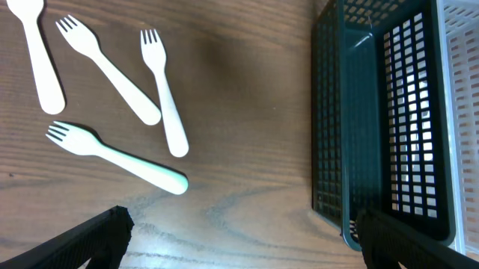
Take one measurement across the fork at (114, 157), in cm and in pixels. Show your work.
Physical size ≈ 15.9 cm
Edge pixels: (48, 128), (186, 189)
Size in the image = √((186 − 48)² + (189 − 128)²) = 151 px
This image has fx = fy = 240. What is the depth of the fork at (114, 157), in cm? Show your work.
Distance = focal length × physical size / size in the image = 240 × 15.9 / 151 = 25.3 cm
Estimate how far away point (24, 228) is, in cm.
24.0
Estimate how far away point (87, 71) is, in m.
0.271
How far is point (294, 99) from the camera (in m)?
0.320
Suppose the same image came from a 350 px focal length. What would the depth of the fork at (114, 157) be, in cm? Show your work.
Distance = focal length × physical size / size in the image = 350 × 15.9 / 151 = 36.9 cm
